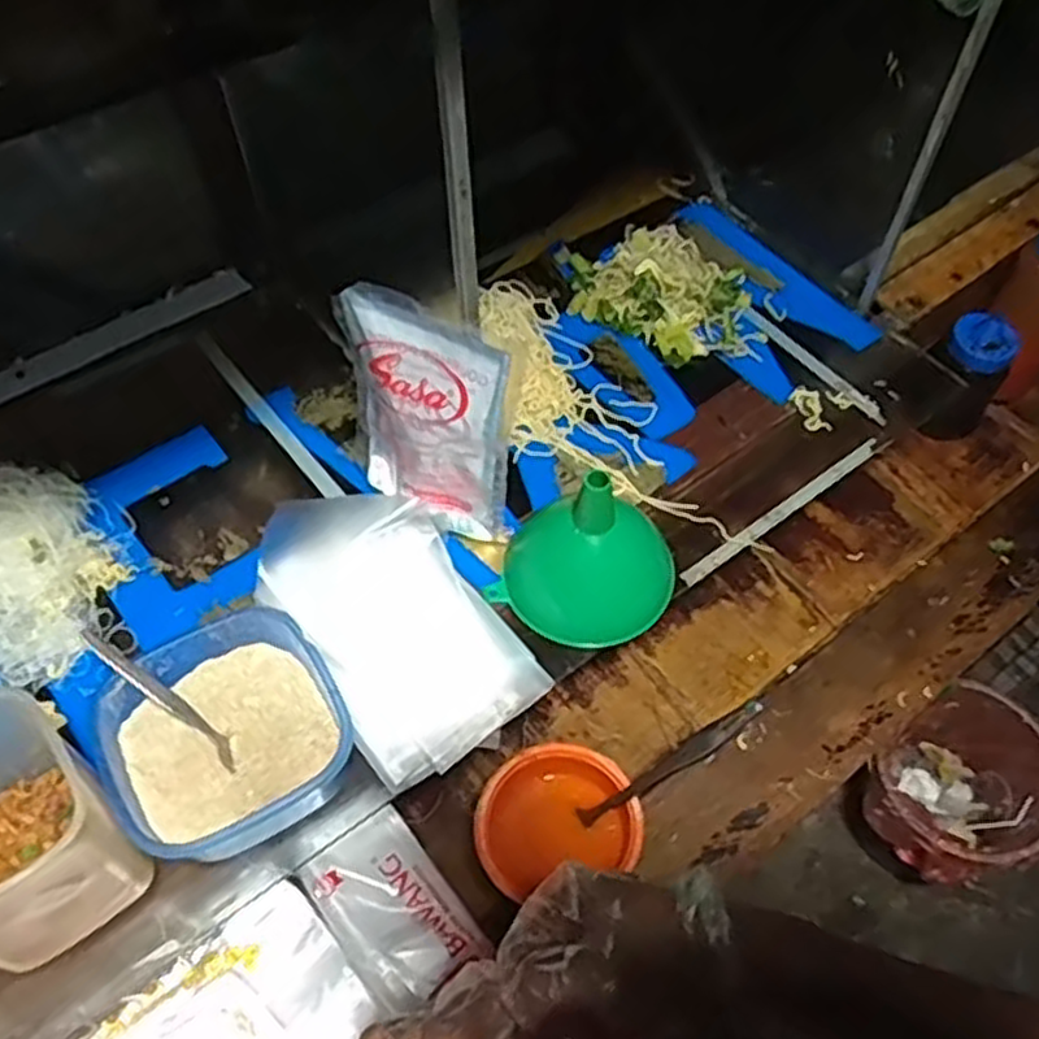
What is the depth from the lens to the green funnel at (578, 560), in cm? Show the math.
Edges: (530, 629), (649, 517)
True span across the line of sight ≈ 10.1 cm
Span in pixels = √((649 - 530)² + (629 - 517)²) = 163 px
Focal length ≈ 910 px
Distance from the camera = focal length · true span / span in pixels = 910 · 10.1 / 163 = 56.4 cm
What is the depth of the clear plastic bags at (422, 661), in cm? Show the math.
Edges: (288, 502), (476, 748)
True span across the line of sight ≈ 18.9 cm
Span in pixels = √((476 - 288)² + (748 - 502)²) = 310 px
Distance from the camera = focal length · true span / span in pixels = 910 · 18.9 / 310 = 55.5 cm
